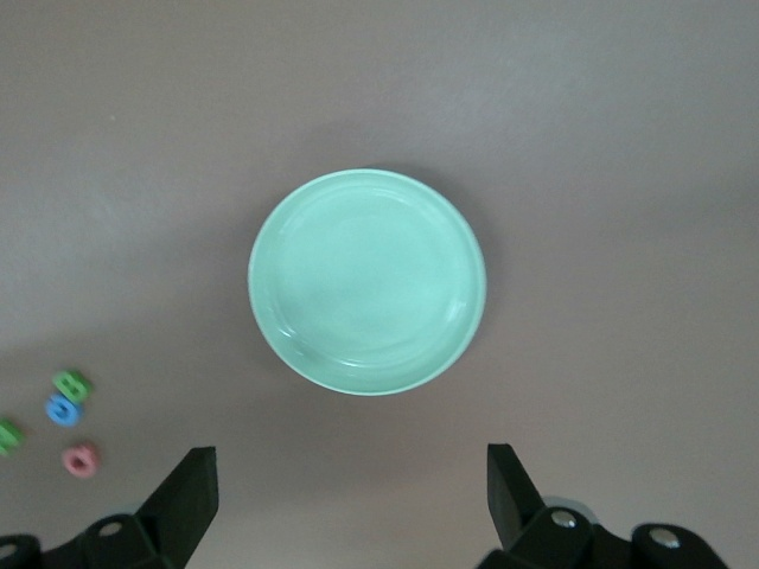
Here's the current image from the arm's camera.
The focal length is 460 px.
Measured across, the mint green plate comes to 7.8 inches.
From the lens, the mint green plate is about 15.9 inches away.
